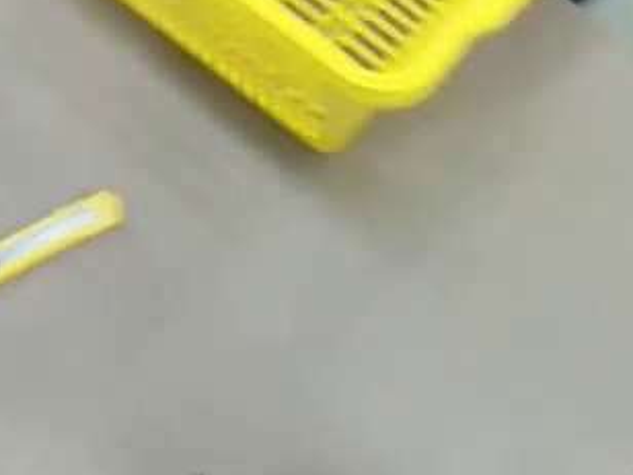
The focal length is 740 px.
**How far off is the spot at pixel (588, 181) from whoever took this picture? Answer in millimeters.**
516 millimeters

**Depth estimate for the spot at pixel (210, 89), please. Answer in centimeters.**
50.3 centimeters

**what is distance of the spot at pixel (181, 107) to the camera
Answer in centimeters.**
49.8 centimeters

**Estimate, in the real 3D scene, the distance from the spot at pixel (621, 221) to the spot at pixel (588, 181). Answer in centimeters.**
3.8 centimeters

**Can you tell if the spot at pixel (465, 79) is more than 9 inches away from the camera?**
yes

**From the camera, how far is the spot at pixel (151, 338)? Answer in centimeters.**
46.1 centimeters

